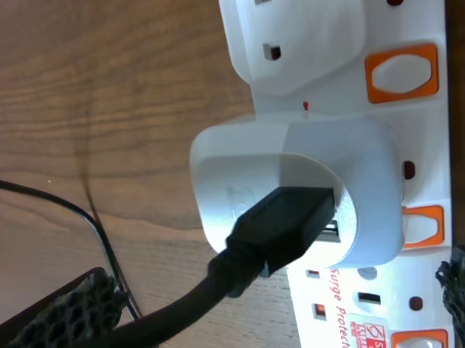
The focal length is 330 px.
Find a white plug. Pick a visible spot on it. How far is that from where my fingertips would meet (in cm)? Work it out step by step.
Where the fingertips would meet: at (266, 284), depth ≈ 9.5 cm
White plug: at (294, 20), depth ≈ 10.6 cm
Ahead = object depth − fingertip depth = 10.6 − 9.5 = 1.1 cm
Right of the fingertips ≈ 0.9 cm
Down from the fingertips ≈ -8.0 cm
Total distance = √(ahead² + right² + down²) = √(1.1² + 0.9² + (-8.0)²) = 8.1 cm
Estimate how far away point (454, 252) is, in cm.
9.2
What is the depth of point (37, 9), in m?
0.196
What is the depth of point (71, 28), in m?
0.190
